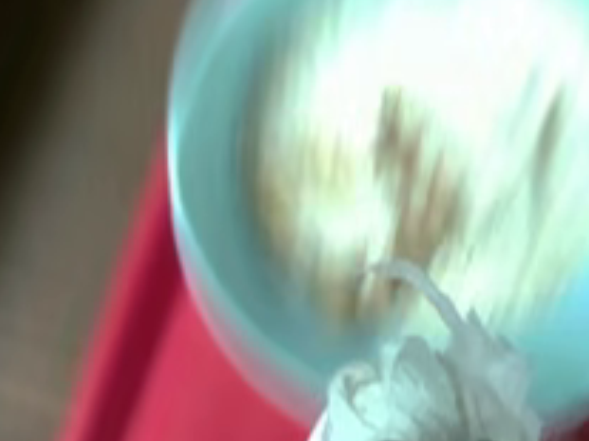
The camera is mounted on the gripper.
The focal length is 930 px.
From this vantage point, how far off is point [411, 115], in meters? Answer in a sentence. Point [411, 115] has a depth from the camera of 0.208 meters.
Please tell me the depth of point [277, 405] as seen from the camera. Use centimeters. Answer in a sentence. From the viewpoint of this photo, point [277, 405] is 24.1 centimeters away.
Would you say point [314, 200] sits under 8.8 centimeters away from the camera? no
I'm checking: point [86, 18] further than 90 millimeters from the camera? yes
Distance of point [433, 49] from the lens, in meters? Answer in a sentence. Measured from the camera, point [433, 49] is 0.212 meters away.
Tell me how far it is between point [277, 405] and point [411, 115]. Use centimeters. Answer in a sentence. The vector from point [277, 405] to point [411, 115] has a length of 8.4 centimeters.
